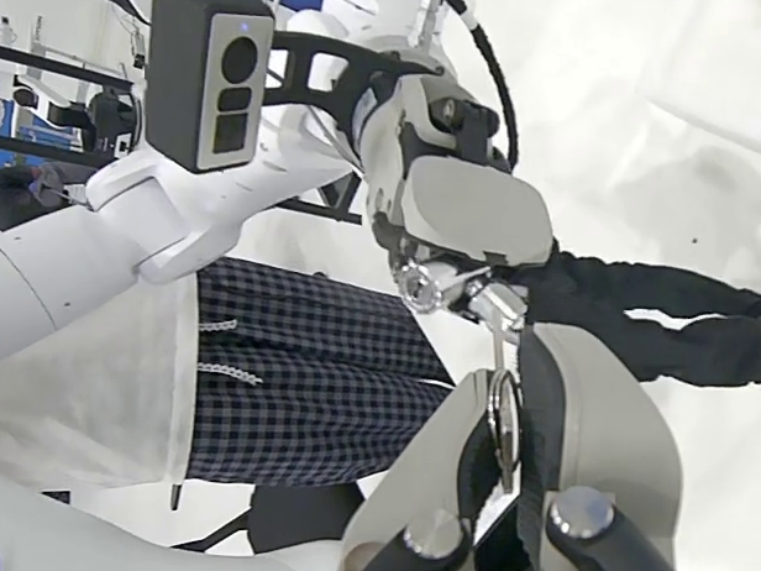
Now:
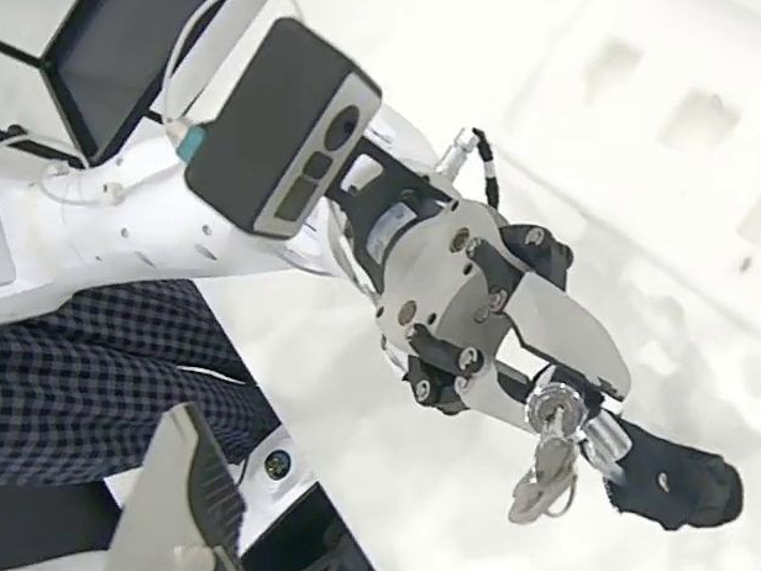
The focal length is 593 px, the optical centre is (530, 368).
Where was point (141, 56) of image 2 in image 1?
hidden
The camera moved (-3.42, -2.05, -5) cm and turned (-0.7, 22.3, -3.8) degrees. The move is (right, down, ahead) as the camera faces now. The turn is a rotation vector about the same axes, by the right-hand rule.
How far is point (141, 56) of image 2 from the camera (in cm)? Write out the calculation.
Match in image 1: hidden, so can't triangulate
Depth by eye: about 106.6 cm
